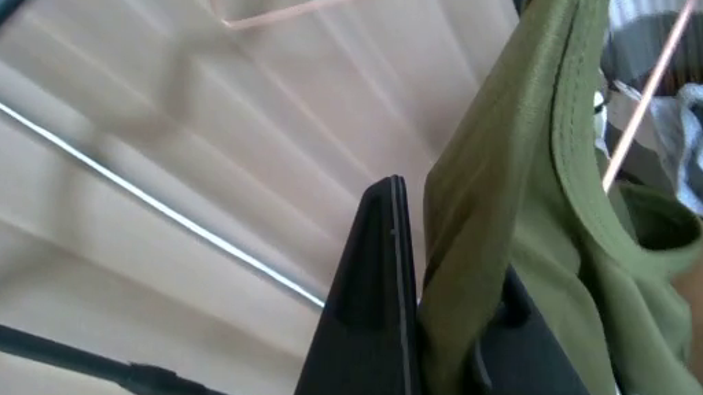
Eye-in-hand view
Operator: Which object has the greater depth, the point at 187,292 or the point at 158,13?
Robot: the point at 187,292
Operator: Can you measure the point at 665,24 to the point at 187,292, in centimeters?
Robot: 113.9 centimeters
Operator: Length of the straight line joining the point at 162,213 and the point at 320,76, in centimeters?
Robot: 33.1 centimeters
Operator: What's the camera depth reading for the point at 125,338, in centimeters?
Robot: 65.3 centimeters
